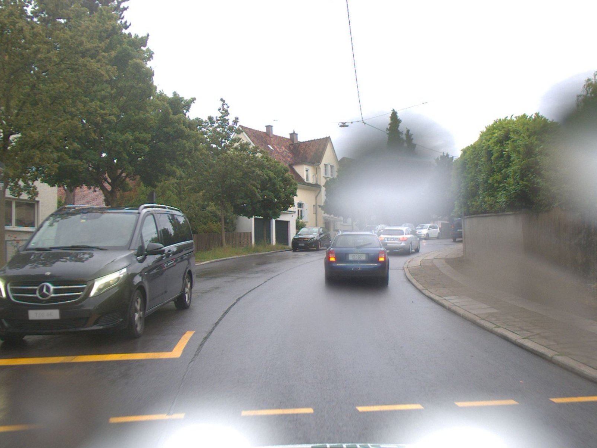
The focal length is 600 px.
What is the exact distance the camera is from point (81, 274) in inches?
313

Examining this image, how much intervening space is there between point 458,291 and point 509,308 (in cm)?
348

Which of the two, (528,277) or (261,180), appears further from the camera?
(261,180)

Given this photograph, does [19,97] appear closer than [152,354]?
No

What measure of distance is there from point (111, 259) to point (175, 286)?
2.24 m

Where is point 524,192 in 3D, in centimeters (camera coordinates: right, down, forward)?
(526, -69, 1379)

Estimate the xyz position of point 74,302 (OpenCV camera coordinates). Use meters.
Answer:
(-2.85, 0.95, 7.81)

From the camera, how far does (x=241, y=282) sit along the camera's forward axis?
1753cm

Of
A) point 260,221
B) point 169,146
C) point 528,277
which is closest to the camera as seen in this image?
point 528,277

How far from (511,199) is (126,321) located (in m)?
9.69

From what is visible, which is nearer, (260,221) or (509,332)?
(509,332)

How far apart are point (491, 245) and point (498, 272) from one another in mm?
930

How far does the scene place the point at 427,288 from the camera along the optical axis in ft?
49.4

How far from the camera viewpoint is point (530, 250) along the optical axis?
14074mm

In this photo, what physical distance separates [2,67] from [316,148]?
4527 centimetres

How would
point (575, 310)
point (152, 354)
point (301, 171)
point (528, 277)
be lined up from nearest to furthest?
point (152, 354) → point (575, 310) → point (528, 277) → point (301, 171)

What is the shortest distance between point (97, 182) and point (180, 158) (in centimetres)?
346

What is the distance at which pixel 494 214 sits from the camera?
17.0m

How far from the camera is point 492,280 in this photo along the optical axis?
51.6 feet

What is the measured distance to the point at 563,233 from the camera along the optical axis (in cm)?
1223

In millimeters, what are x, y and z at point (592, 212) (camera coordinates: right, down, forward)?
(5497, -200, 11031)

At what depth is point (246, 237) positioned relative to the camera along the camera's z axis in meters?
43.2

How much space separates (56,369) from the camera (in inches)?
301
